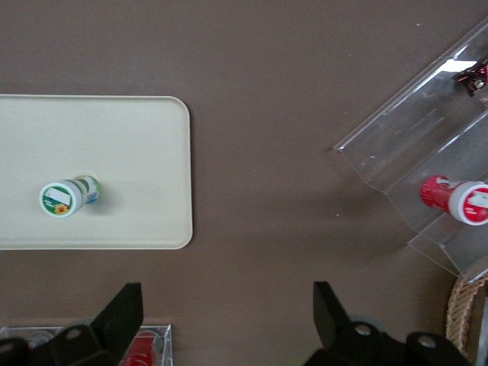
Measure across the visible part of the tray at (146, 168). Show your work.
Actual size ≈ 27.3 cm
Edge pixels: (96, 96), (96, 249)
Apparent size = 249 - 96 = 153 px
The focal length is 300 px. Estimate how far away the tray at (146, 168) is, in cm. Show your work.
Depth = focal length × actual size / apparent size = 300 × 27.3 / 153 = 53.5 cm
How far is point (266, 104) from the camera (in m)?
0.503
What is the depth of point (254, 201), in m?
0.534
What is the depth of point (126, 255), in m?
0.543
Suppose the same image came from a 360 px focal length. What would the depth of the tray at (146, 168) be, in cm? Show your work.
Depth = focal length × actual size / apparent size = 360 × 27.3 / 153 = 64.2 cm
